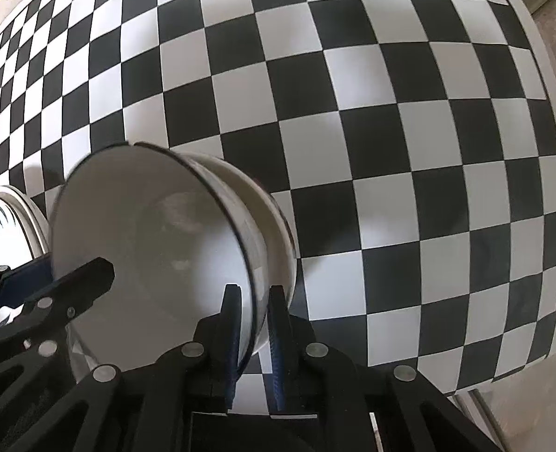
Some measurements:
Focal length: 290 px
<question>I'm checking: the spot at (88, 52) further than 370 mm from the camera?</question>
<answer>No</answer>
<question>the depth at the spot at (225, 366)?</question>
<answer>About 73 mm from the camera.</answer>
<question>From where this photo was taken, how far away is the spot at (347, 291)?</question>
<answer>Somewhere near 184 mm.</answer>
<question>Is it more than 80 mm from the camera to the spot at (409, 140)?</question>
<answer>Yes</answer>
